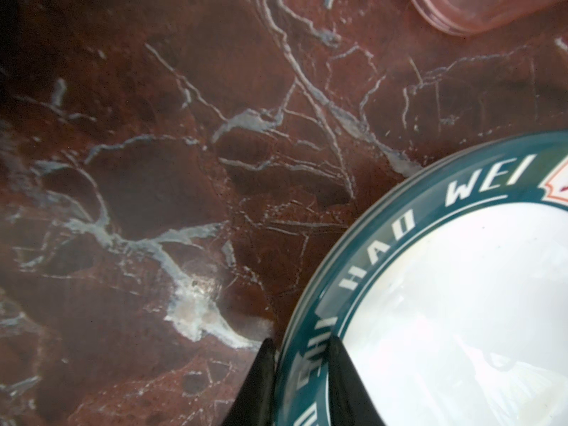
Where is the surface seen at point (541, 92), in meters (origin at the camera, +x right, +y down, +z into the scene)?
(0.115, -0.050, 0.098)

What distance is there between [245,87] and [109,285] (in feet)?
0.307

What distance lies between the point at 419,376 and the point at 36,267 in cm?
16.9

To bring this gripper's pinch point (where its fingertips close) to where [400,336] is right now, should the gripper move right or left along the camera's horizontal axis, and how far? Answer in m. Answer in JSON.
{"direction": "right", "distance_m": 0.046}

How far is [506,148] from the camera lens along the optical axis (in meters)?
0.074

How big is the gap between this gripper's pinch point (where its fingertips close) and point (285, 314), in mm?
19

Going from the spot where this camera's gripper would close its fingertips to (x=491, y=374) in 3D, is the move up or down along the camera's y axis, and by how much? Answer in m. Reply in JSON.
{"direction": "down", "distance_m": 0.025}

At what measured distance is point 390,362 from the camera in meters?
0.105

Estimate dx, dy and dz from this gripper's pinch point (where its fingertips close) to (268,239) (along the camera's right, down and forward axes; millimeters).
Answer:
(-12, -40, 10)

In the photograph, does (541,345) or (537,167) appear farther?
(541,345)

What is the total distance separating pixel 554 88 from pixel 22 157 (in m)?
0.218

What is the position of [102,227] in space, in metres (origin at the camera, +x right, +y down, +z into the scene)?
(-0.071, 0.005, 0.100)

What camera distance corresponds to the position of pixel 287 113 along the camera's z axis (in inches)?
3.73

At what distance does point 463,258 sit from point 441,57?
0.258ft

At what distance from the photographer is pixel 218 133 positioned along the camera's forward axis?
0.312 ft

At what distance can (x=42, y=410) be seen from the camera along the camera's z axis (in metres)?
0.115

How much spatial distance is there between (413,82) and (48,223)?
0.503 feet

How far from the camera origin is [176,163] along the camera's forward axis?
0.317ft

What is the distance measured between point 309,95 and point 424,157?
0.056 m

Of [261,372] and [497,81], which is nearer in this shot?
[261,372]

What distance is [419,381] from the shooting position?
0.357ft

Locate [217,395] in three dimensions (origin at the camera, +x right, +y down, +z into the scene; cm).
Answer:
(-3.2, 8.2, 11.7)

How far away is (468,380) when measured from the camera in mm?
111

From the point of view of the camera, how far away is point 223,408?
119mm
